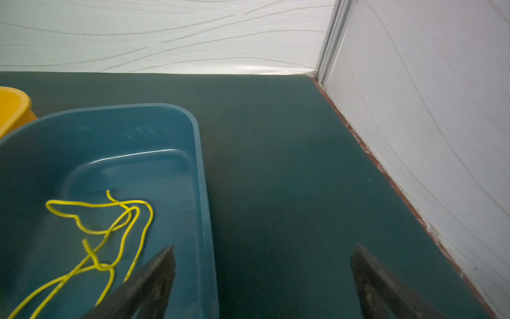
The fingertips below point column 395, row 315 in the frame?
No.

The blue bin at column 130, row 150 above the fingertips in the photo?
Yes.

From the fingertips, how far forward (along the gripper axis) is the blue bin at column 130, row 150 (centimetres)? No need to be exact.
Roughly 14 centimetres.

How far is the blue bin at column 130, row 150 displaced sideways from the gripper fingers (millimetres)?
168 millimetres left or so.

